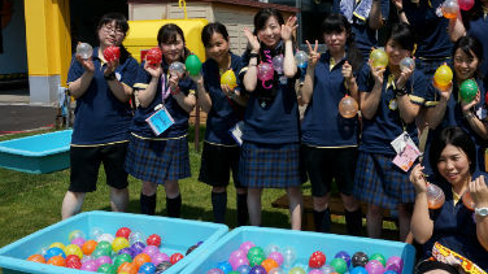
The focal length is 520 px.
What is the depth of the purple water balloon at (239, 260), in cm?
356.2
